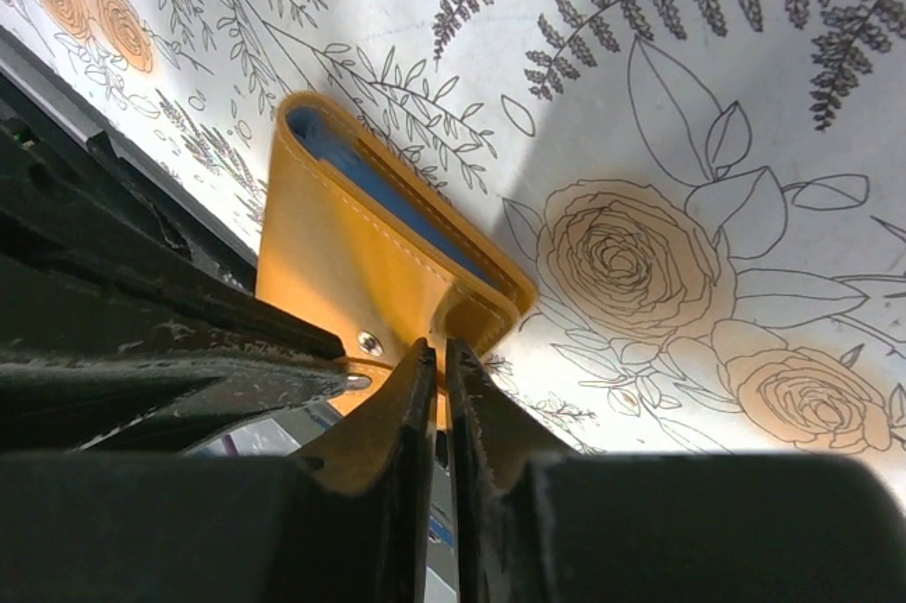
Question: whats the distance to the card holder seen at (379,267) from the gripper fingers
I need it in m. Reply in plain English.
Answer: My estimate: 0.025 metres.

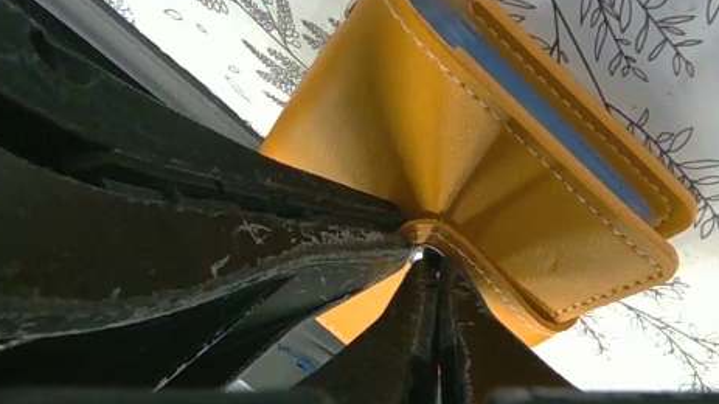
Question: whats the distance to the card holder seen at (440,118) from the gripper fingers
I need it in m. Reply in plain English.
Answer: My estimate: 0.040 metres.

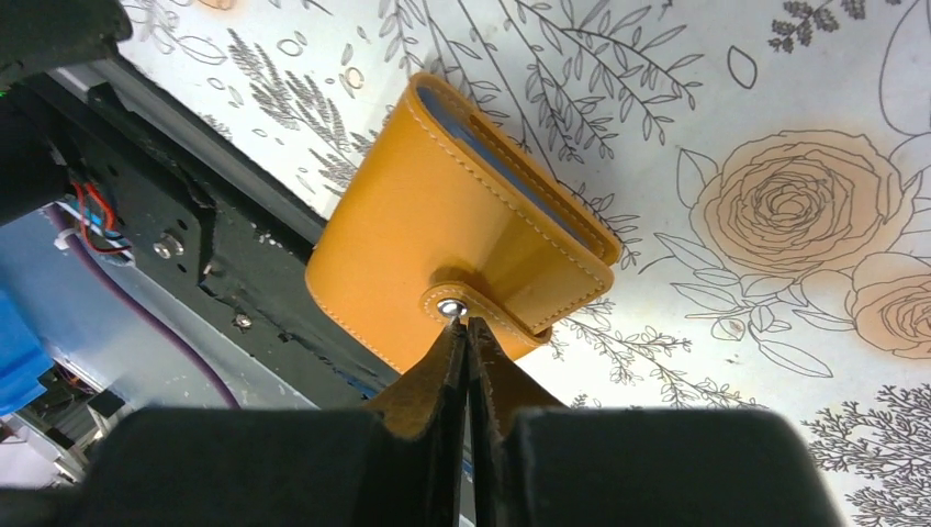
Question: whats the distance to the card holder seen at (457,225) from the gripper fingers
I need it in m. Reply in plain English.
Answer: My estimate: 0.034 metres.

